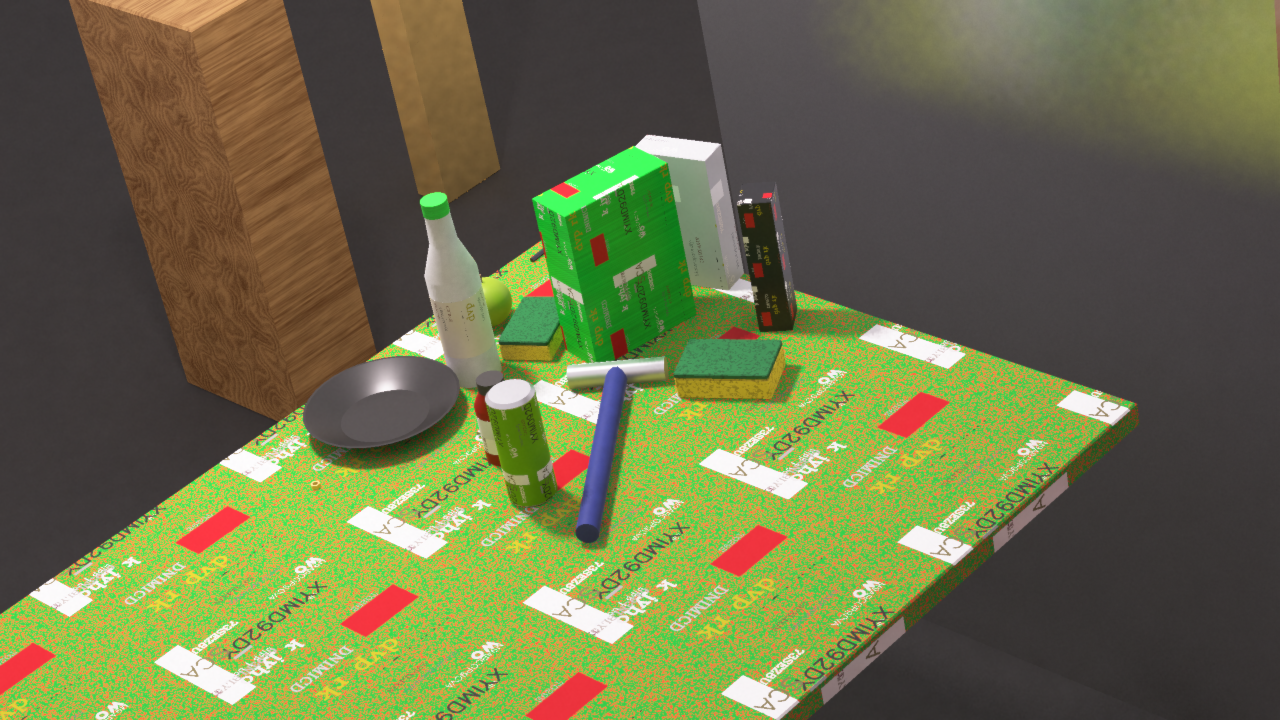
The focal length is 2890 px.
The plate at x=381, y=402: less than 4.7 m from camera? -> yes
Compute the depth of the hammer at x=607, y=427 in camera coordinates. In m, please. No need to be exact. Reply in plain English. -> The camera is separated from the hammer at x=607, y=427 by 3.1 m.
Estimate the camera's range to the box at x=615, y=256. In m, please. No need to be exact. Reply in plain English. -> The box at x=615, y=256 has a depth from the camera of 3.2 m.
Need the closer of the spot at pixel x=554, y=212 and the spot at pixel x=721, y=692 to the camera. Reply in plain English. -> The spot at pixel x=554, y=212 and the spot at pixel x=721, y=692 differ in depth, and the closer of them is the spot at pixel x=721, y=692.
